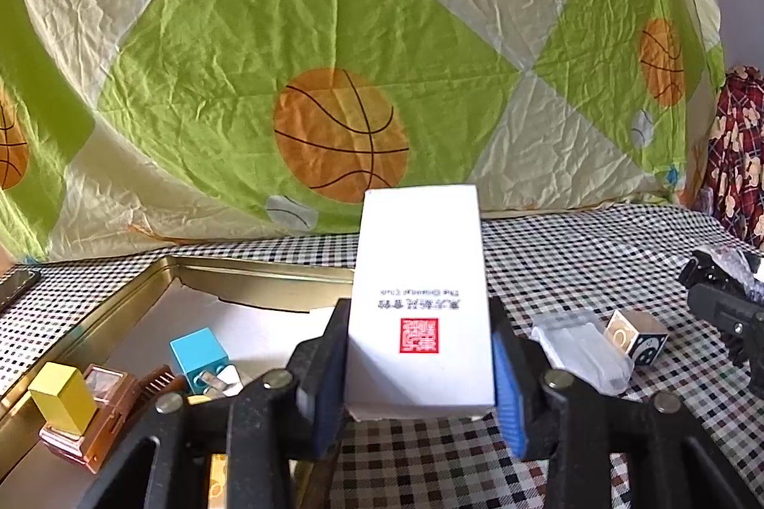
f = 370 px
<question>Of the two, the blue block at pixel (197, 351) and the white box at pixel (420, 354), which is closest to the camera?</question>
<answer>The white box</answer>
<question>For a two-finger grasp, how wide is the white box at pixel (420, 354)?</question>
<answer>3.9 cm</answer>
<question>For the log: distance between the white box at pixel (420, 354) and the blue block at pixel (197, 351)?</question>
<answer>17.7 cm</answer>
